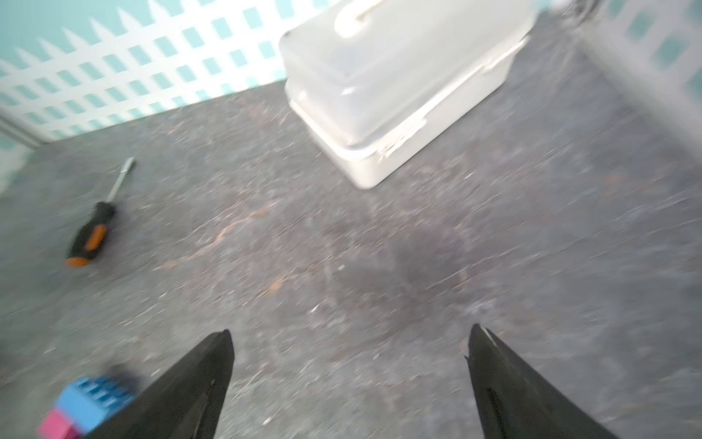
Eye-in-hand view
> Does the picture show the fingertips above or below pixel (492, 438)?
Above.
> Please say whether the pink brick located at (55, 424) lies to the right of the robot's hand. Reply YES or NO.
NO.
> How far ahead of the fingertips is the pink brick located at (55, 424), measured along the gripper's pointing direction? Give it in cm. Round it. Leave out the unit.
6
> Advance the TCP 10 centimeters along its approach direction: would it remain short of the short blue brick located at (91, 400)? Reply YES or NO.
NO.
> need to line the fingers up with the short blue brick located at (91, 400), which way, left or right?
left
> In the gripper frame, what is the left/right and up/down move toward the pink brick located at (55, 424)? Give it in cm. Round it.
28 left / 19 down
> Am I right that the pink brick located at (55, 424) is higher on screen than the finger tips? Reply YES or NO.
NO.
